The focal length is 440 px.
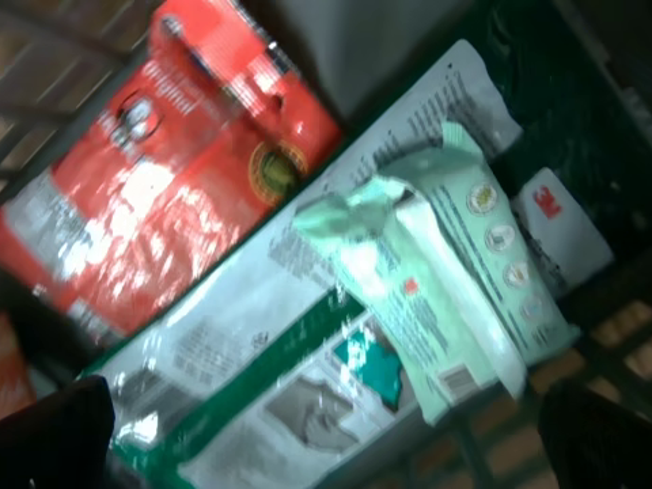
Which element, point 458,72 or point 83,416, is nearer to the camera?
point 83,416

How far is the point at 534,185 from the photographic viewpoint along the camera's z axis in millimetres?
192

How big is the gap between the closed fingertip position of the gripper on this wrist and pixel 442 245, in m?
0.095

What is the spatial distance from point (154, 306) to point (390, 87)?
0.464 feet

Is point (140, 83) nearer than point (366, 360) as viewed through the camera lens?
Yes

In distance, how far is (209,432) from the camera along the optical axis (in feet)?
0.733

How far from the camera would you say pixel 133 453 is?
0.225 m

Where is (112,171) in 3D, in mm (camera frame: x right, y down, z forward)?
(-85, -29, 174)

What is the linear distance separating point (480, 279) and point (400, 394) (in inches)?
3.14

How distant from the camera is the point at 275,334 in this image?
20.8 centimetres

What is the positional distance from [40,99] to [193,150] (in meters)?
0.057

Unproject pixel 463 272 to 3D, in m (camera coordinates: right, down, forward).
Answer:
(0.054, 0.011, 0.175)

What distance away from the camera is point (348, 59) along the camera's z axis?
7.55 inches

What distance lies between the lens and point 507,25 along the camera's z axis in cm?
17.5

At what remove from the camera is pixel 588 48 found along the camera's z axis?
0.592 feet

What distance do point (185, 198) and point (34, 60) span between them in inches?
2.63

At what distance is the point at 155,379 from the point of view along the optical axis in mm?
204

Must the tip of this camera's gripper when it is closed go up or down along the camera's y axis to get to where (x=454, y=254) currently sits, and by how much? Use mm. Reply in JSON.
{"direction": "up", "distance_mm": 30}

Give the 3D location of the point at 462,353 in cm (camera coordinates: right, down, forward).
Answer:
(5.9, 4.7, 19.0)

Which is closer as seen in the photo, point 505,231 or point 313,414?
point 505,231

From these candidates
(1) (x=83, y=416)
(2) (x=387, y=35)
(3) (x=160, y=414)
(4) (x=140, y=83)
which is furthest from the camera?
(3) (x=160, y=414)

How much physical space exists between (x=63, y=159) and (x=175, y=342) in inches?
3.56

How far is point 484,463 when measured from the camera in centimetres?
19.4

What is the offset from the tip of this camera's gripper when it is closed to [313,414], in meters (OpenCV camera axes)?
(-0.005, 0.054, 0.131)

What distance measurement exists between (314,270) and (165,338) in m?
0.073

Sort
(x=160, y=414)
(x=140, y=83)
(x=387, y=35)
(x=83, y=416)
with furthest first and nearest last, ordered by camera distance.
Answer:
(x=160, y=414) → (x=387, y=35) → (x=140, y=83) → (x=83, y=416)

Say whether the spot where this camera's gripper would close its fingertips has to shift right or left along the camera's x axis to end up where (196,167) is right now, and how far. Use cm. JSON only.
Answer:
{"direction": "left", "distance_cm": 5.0}
